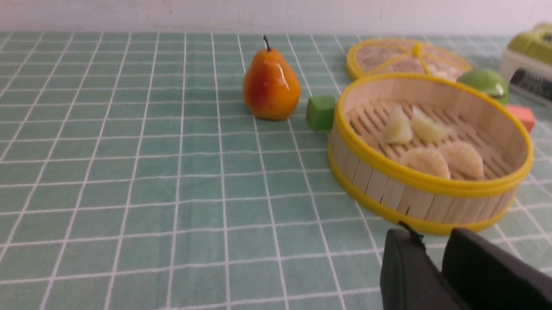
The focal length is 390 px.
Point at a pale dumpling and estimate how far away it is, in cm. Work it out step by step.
Location: (399, 134)
Opposite edges: (386, 124), (409, 125)
Size in pixels = sqrt((409 - 386)^2 + (125 - 124)^2) = 23 px
Actual size ≈ 2.7 cm
Depth = focal length * actual size / size in pixels = 390 * 2.7 / 23 = 45.8 cm
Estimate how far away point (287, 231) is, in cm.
39.0
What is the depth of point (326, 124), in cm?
52.5
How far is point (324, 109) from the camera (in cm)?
51.1
